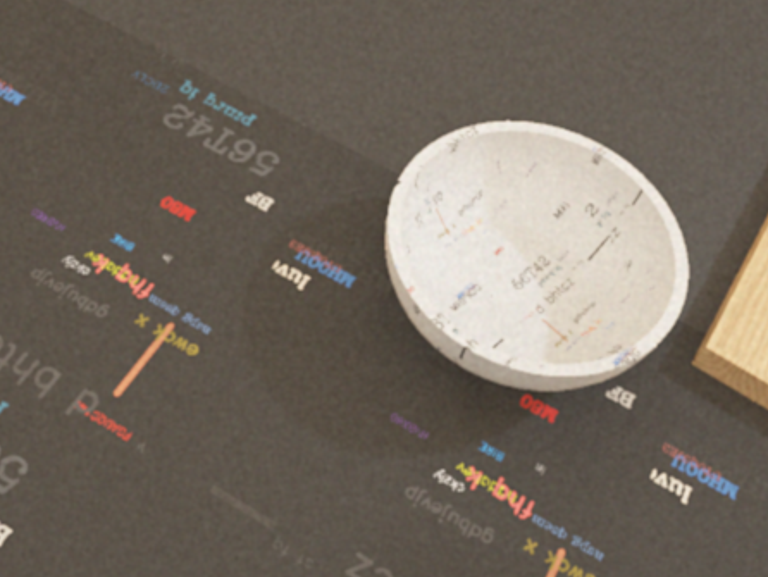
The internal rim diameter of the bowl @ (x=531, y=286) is 3.8 inches.
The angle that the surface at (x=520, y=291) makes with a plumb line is 90°.
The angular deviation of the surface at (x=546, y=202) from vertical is 45°.
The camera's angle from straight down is 33°.
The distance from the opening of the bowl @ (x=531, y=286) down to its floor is 1.3 inches.
